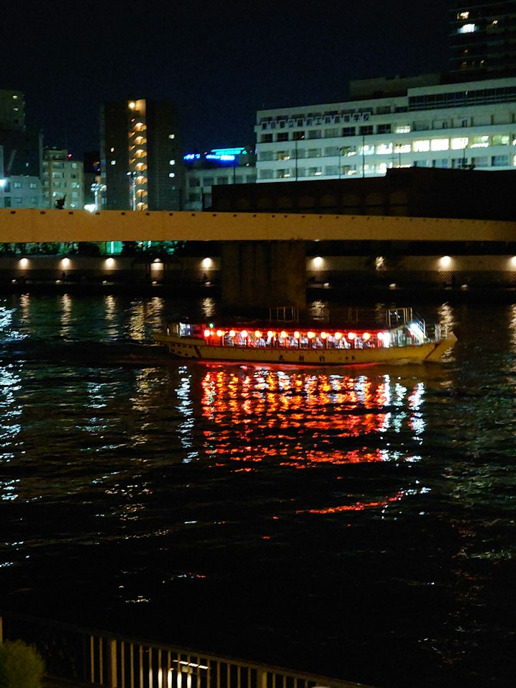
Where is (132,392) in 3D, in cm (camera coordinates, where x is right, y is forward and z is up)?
(-573, 5071, -221)

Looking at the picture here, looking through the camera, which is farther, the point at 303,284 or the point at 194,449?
the point at 303,284

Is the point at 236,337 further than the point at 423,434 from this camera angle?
Yes

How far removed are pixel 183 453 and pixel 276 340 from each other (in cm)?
2742

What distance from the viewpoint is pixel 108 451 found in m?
36.8

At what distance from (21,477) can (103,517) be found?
5865 mm

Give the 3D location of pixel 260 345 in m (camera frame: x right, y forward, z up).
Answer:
(0.13, 63.48, -0.10)

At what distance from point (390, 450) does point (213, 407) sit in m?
12.1

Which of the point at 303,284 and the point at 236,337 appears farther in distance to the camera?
the point at 303,284

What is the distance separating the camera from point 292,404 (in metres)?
47.6

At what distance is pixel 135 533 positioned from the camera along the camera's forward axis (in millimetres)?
26406

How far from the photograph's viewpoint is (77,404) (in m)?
46.8

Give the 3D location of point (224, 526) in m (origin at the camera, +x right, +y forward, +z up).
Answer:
(-0.81, 26.88, -4.38)

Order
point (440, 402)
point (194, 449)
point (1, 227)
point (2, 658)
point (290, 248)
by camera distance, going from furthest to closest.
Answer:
1. point (290, 248)
2. point (1, 227)
3. point (440, 402)
4. point (194, 449)
5. point (2, 658)

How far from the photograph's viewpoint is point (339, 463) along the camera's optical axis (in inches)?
1357

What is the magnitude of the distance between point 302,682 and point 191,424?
25491mm

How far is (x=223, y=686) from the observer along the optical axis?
56.7ft

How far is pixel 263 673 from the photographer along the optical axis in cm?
1107

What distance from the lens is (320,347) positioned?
6167 centimetres

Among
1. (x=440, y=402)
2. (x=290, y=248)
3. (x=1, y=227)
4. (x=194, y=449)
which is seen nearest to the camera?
(x=194, y=449)

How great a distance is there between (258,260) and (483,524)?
5404 centimetres

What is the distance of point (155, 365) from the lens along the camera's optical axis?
200 ft

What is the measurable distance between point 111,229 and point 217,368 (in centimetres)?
1129
